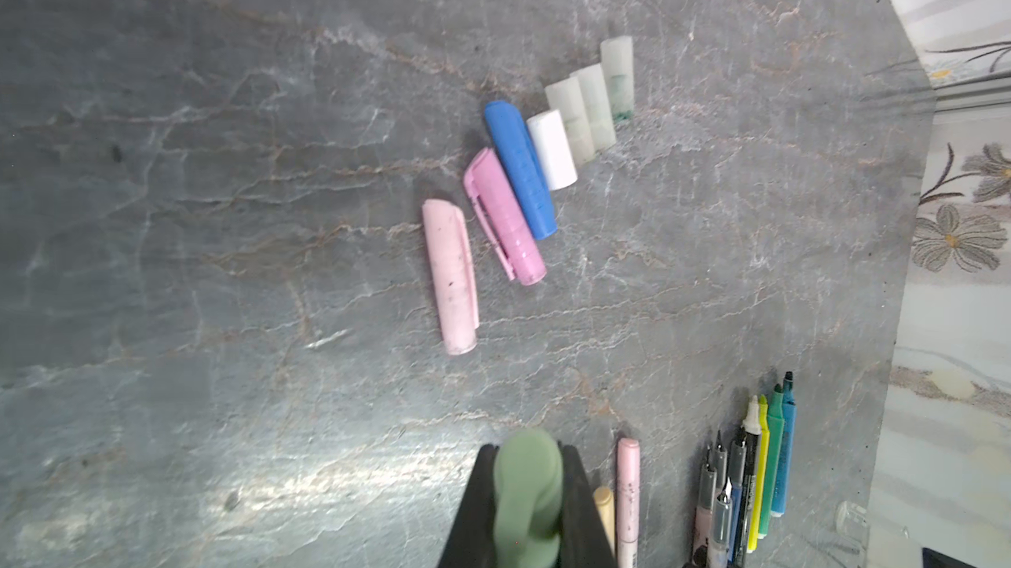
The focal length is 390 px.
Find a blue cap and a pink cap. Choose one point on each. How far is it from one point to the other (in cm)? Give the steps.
Blue cap: pixel (503, 117), depth ≈ 15.7 cm
Pink cap: pixel (492, 197), depth ≈ 15.9 cm
Offset in the image plane ≈ 3.0 cm
Depth offset = 15.9 − 15.7 = 0.2 cm
Total distance = √(offset in the image plane² + depth offset²) = √(3.0² + 0.2²) = 3.0 cm
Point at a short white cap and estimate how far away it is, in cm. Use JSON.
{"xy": [546, 124], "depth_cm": 16.7}
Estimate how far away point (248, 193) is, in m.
0.121
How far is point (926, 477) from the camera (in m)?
0.588
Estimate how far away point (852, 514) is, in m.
0.513
